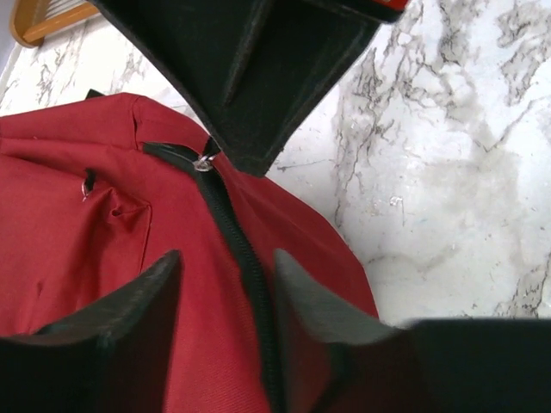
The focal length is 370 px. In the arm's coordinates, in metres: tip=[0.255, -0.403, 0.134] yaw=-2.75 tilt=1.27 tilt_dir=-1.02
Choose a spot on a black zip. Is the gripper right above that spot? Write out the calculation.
Black zip: pixel (236, 233)
Spot straight below the gripper: (313, 294)
Offset right in the image ~ 0.007 m (measured in the arm's xy plane; from this camera angle, the point appears left of the landing spot)
Offset up in the image ~ 0.008 m
Image right, in the arm's axes = (cos(yaw), sin(yaw)) = (cos(-2.75), sin(-2.75)) = (-0.924, -0.382)
Image up, in the arm's axes = (-sin(yaw), cos(yaw)) = (0.382, -0.924)
Move = offset right * image right + offset up * image up = 0.007 * (-0.924, -0.382) + 0.008 * (0.382, -0.924) = (-0.003, -0.010) m
Goal = tip + move = (0.255, -0.403) + (-0.003, -0.010) = (0.252, -0.413) m
Distance to move = sqrt((-0.003)**2 + (-0.010)**2) = 0.010 m
Lined up (within 0.02 m)? 0.010 < 0.02, so yes
